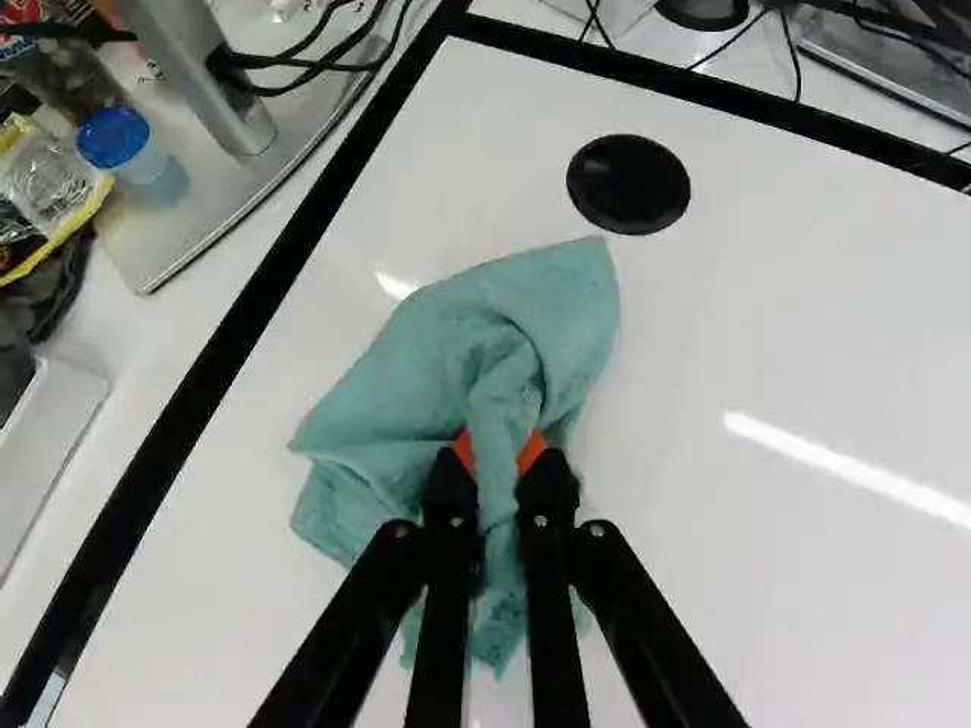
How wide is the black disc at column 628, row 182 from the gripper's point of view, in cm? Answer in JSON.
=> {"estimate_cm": 8.9}
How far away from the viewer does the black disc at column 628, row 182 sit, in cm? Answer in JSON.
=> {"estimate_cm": 26.1}
